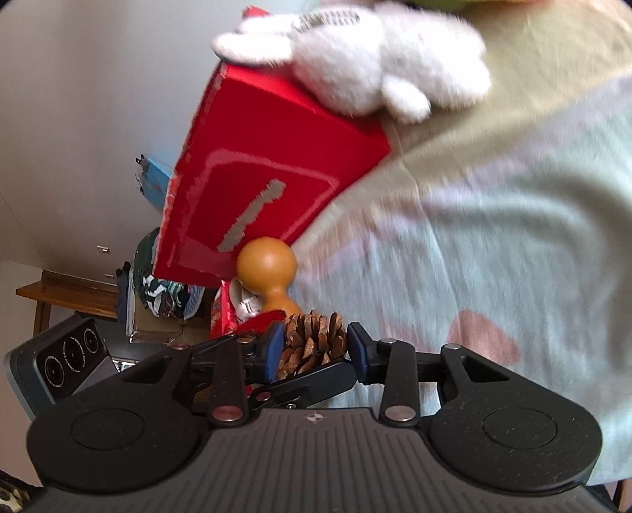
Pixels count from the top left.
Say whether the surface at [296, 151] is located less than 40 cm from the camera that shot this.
yes

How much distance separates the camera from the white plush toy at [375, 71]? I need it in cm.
13.7 cm

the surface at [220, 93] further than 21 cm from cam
no

